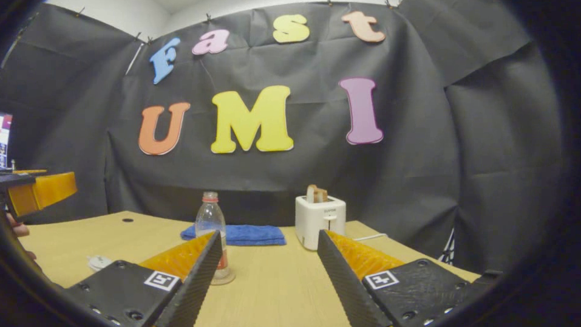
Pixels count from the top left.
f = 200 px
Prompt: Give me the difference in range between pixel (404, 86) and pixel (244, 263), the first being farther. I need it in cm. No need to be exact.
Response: 26 cm

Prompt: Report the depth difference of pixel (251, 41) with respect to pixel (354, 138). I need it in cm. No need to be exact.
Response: 13 cm

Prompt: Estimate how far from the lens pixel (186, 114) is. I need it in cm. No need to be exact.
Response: 87 cm

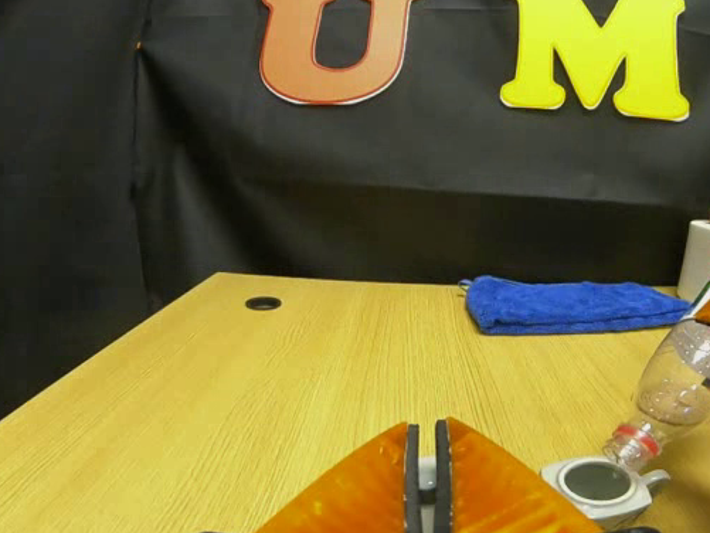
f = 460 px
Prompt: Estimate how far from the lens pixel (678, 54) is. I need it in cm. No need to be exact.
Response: 57 cm

